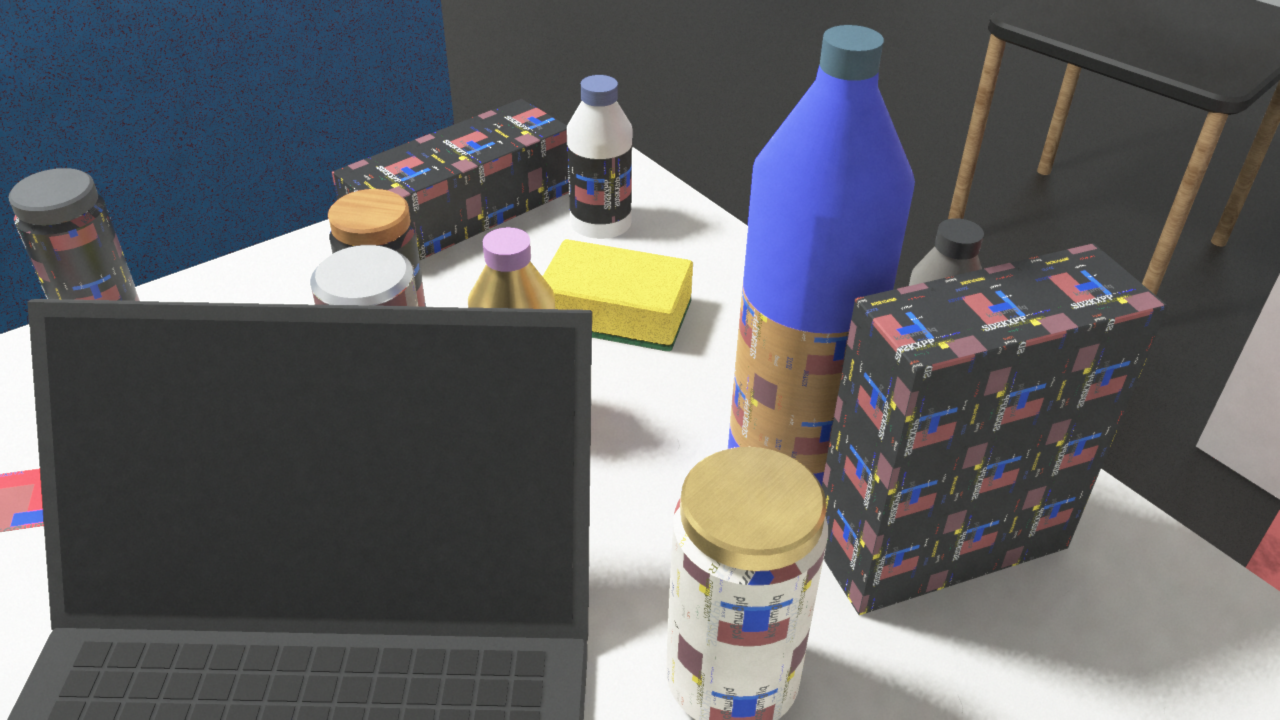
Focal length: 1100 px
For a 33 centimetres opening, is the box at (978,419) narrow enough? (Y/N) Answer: Y
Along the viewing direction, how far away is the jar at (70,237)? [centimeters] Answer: 77.4
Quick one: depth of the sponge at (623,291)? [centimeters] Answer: 83.6
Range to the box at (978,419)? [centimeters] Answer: 57.7
